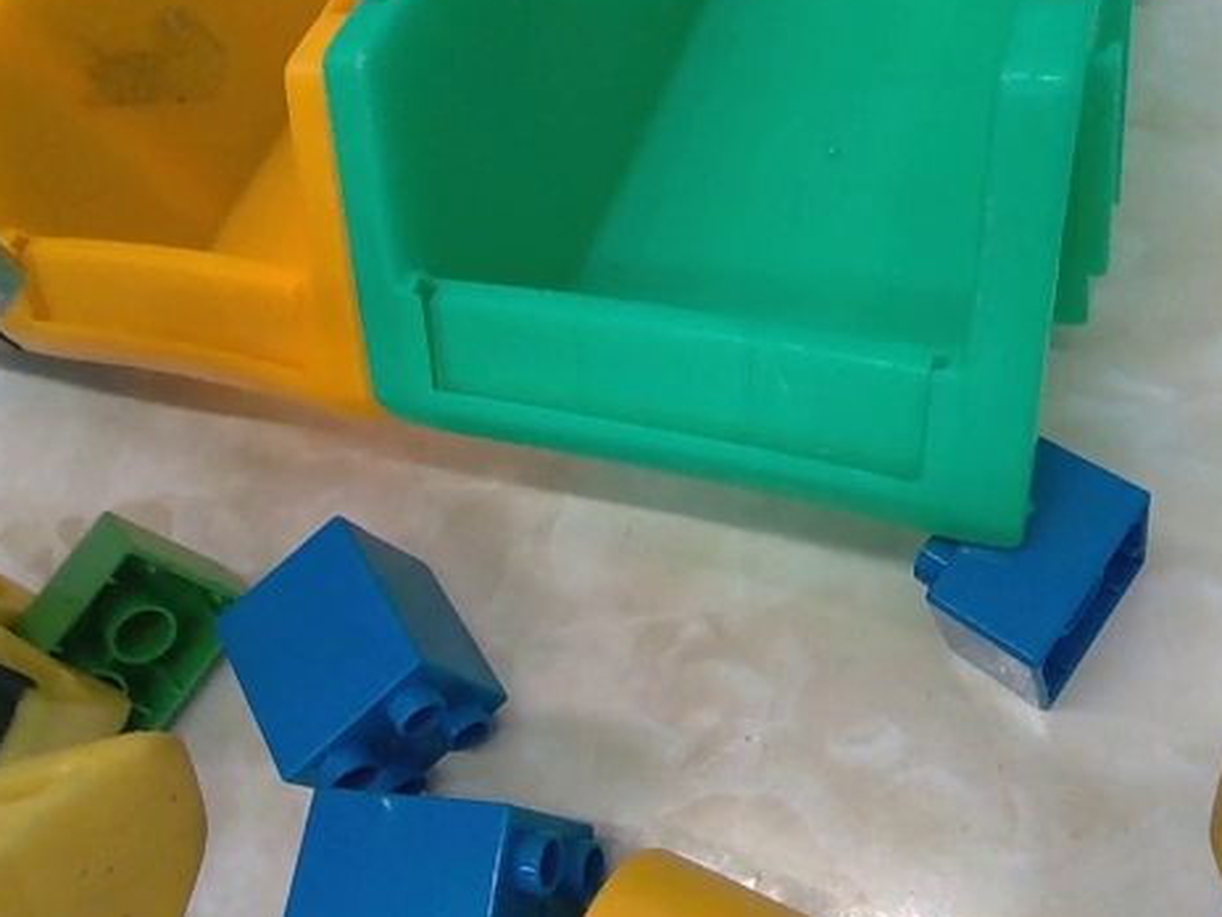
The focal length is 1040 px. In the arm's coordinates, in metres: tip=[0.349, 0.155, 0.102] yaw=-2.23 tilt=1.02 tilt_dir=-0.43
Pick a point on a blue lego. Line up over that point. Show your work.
Blue lego: at (1023, 610)
Going straight down, the gripper lands at: (898, 881)
Error right in the image ~ 0.028 m
Error up in the image ~ 0.031 m
Image right, in the arm's axes = (cos(yaw), sin(yaw)) = (cos(-2.23), sin(-2.23)) = (-0.612, -0.790)
Image up, in the arm's axes = (-sin(yaw), cos(yaw)) = (0.790, -0.612)
Move = error right * image right + error up * image up = 0.028 * (-0.612, -0.790) + 0.031 * (0.790, -0.612) = (0.007, -0.041) m
Target = tip + move = (0.349, 0.155) + (0.007, -0.041) = (0.356, 0.114) m
Distance to move = sqrt(0.007**2 + (-0.041)**2) = 0.042 m
Lined up to begin with (within 0.02 m)? 0.042 >= 0.02, so no
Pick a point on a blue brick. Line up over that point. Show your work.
Blue brick: at (430, 905)
Going straight down, the gripper lands at: (898, 881)
Error right in the image ~ -0.067 m
Error up in the image ~ -0.005 m
Image right, in the arm's axes = (cos(yaw), sin(yaw)) = (cos(-2.23), sin(-2.23)) = (-0.612, -0.790)
Image up, in the arm's axes = (-sin(yaw), cos(yaw)) = (0.790, -0.612)
Move = error right * image right + error up * image up = -0.067 * (-0.612, -0.790) + (-0.005) * (0.790, -0.612) = (0.037, 0.056) m
Target = tip + move = (0.349, 0.155) + (0.037, 0.056) = (0.386, 0.211) m
Distance to move = sqrt(0.037**2 + 0.056**2) = 0.067 m
Lined up to begin with (within 0.02 m)? 0.067 >= 0.02, so no
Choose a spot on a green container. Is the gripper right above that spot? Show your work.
Green container: at (730, 75)
Going straight down, the gripper lands at: (898, 881)
Error right in the image ~ -0.023 m
Error up in the image ~ 0.181 m
Image right, in the arm's axes = (cos(yaw), sin(yaw)) = (cos(-2.23), sin(-2.23)) = (-0.612, -0.790)
Image up, in the arm's axes = (-sin(yaw), cos(yaw)) = (0.790, -0.612)
Move = error right * image right + error up * image up = -0.023 * (-0.612, -0.790) + 0.181 * (0.790, -0.612) = (0.157, -0.093) m
Target = tip + move = (0.349, 0.155) + (0.157, -0.093) = (0.506, 0.062) m
Distance to move = sqrt(0.157**2 + (-0.093)**2) = 0.182 m
Lined up (within 0.02 m)? 0.182 >= 0.02, so no
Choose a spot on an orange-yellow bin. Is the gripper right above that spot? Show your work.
Orange-yellow bin: at (127, 135)
Going straight down, the gripper lands at: (898, 881)
Error right in the image ~ -0.170 m
Error up in the image ~ 0.172 m
Image right, in the arm's axes = (cos(yaw), sin(yaw)) = (cos(-2.23), sin(-2.23)) = (-0.612, -0.790)
Image up, in the arm's axes = (-sin(yaw), cos(yaw)) = (0.790, -0.612)
Move = error right * image right + error up * image up = -0.170 * (-0.612, -0.790) + 0.172 * (0.790, -0.612) = (0.240, 0.029) m
Target = tip + move = (0.349, 0.155) + (0.240, 0.029) = (0.589, 0.184) m
Distance to move = sqrt(0.240**2 + 0.029**2) = 0.242 m
Lined up (within 0.02 m)? 0.242 >= 0.02, so no
